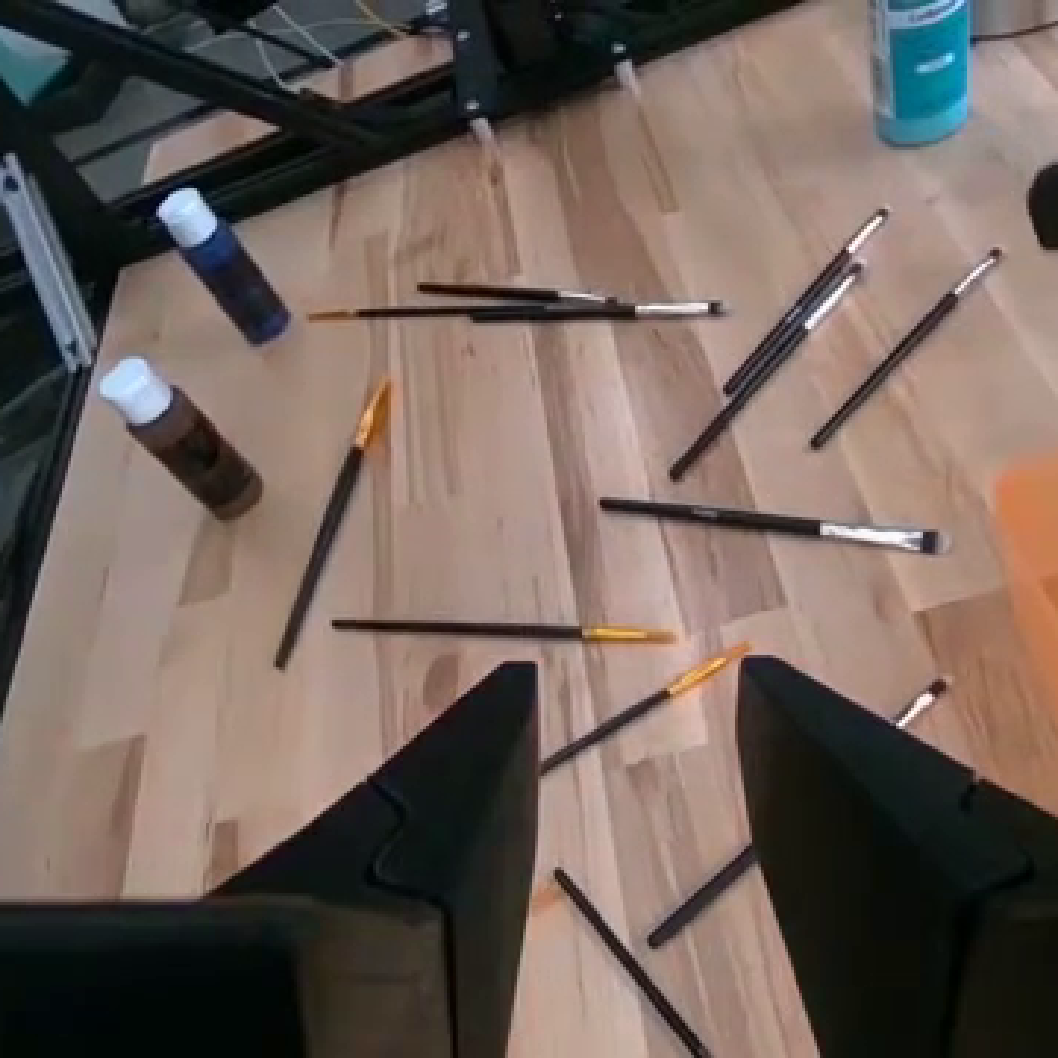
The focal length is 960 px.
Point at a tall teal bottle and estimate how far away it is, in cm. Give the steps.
Position in the image: (900, 69)
Opposite edges: (874, 73), (968, 73)
Apparent span = 968 − 874 = 94 px
True span ≈ 4.9 cm
Depth = focal length × true span ÷ apparent span = 960 × 4.9 ÷ 94 = 50.0 cm
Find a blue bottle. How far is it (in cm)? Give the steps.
Position in the image: (227, 268)
Opposite edges: (170, 194), (277, 337)
Apparent span = √((277 − 170)² + (337 − 194)²) = 179 px
True span ≈ 10.3 cm
Depth = focal length × true span ÷ apparent span = 960 × 10.3 ÷ 179 = 55.2 cm
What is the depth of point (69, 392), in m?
0.655
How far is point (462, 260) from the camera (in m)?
0.598
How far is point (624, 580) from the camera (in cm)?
42.2
